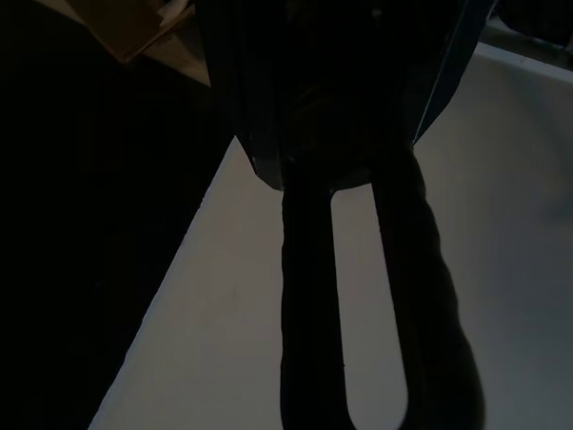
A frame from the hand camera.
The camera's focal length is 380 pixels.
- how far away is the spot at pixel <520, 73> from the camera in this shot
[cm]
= 47.0
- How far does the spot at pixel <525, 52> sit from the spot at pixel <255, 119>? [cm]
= 54.7
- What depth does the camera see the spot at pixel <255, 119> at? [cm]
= 7.2
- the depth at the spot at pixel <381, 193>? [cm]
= 6.3
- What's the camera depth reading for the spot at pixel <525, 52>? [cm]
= 48.2
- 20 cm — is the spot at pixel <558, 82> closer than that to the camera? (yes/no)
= no
